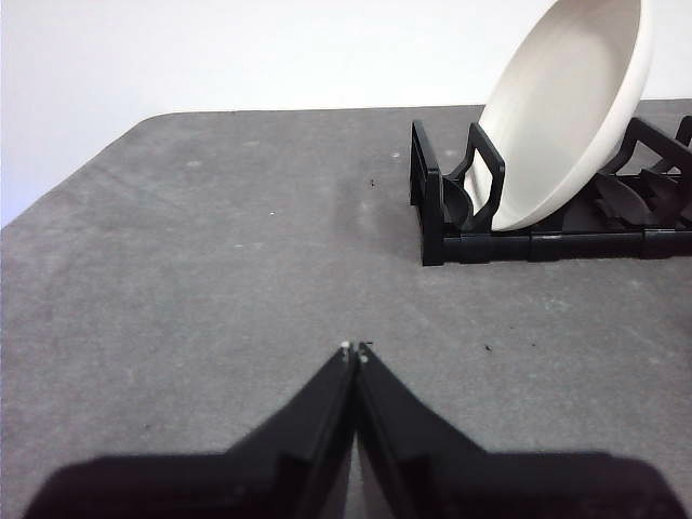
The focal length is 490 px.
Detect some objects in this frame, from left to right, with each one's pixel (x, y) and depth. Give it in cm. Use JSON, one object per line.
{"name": "white plate", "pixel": [558, 110], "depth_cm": 38.2}
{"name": "black dish rack", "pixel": [648, 214], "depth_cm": 38.2}

